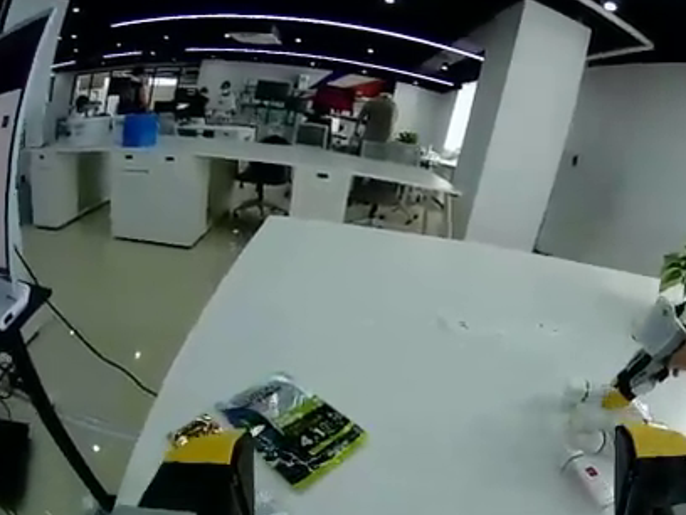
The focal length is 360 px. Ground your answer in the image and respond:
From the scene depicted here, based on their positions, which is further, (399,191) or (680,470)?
(399,191)

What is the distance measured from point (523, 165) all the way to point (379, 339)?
2.608 meters

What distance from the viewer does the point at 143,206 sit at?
247.7 centimetres

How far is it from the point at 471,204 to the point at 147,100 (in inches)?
198.92

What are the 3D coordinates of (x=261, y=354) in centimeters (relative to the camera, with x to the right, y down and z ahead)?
(-12.6, 14.0, 50.9)

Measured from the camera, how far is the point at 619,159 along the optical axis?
245.0cm

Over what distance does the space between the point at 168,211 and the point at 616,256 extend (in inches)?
147.47

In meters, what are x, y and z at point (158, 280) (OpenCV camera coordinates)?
(-1.240, 0.132, 2.136)

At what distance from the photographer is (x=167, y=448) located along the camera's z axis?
0.322m

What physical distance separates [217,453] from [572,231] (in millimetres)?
3815

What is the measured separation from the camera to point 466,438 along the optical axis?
38.5cm

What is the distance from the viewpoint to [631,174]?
230.8 cm

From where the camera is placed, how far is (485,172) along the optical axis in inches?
103.47

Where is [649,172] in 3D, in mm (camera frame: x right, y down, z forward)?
(2504, -775, 2092)

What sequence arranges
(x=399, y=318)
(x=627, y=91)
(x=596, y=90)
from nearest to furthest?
1. (x=399, y=318)
2. (x=627, y=91)
3. (x=596, y=90)

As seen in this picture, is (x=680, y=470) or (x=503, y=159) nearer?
(x=680, y=470)

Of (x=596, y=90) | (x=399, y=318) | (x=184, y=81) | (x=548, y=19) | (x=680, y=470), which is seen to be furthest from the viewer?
(x=184, y=81)

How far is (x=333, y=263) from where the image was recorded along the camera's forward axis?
0.860m

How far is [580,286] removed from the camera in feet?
3.139

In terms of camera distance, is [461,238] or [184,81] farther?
[184,81]

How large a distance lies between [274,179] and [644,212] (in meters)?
3.359

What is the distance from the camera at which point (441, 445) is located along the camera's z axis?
14.78 inches

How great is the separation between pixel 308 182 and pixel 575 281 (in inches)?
72.48
